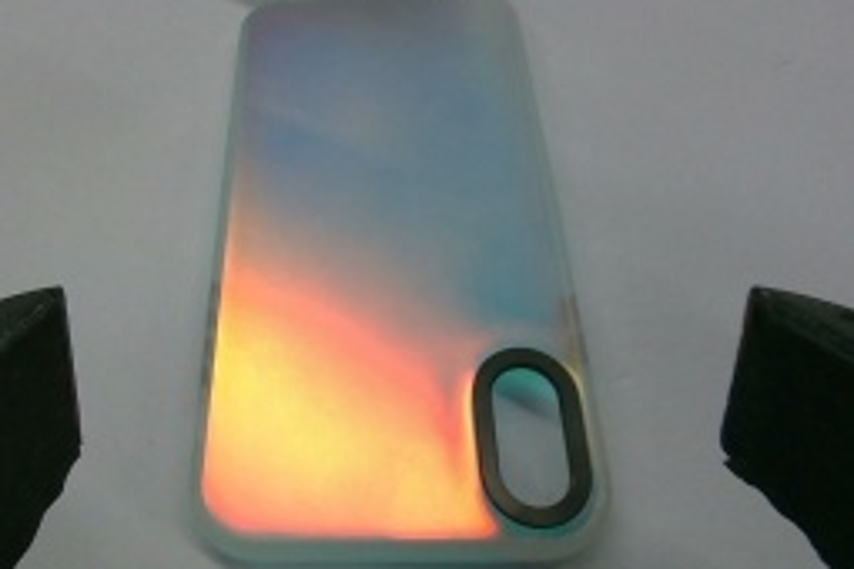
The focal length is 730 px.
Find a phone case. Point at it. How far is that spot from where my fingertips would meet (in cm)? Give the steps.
Where the fingertips would meet: at (391, 313), depth ≈ 11.2 cm
Phone case: at (380, 205), depth ≈ 17.3 cm
Forward = object depth - fingertip depth = 17.3 - 11.2 = 6.1 cm
Right of the fingertips ≈ 0.2 cm
Down from the fingertips ≈ -2.2 cm
Distance = √(forward² + right² + down²) = √(6.1² + 0.2² + (-2.2)²) = 6.5 cm
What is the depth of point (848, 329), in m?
0.077
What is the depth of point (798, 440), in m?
0.081
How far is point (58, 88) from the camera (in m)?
0.198
